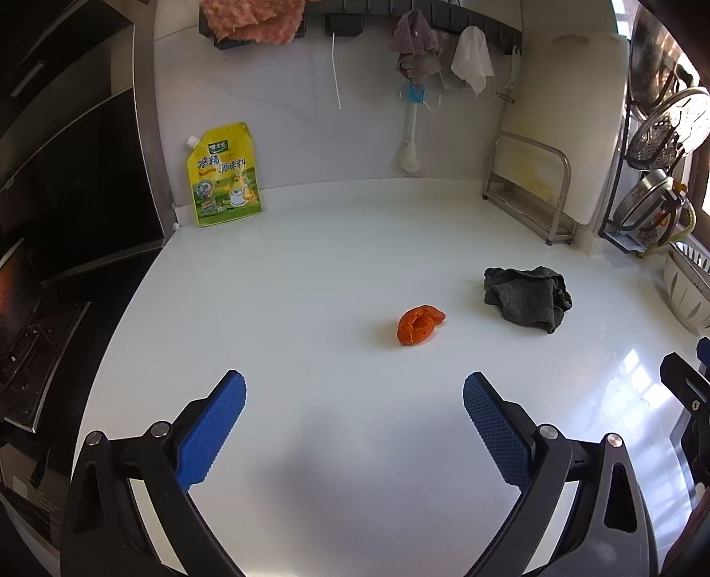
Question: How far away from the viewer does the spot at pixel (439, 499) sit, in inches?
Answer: 5.1 inches

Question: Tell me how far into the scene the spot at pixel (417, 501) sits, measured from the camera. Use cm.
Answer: 13.1 centimeters

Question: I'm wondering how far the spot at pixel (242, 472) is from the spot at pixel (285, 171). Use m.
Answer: 0.467 meters

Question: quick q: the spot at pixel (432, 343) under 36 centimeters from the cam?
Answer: yes

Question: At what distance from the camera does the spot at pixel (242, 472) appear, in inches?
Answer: 5.6 inches

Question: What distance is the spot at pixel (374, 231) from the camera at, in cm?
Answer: 40.2 centimeters

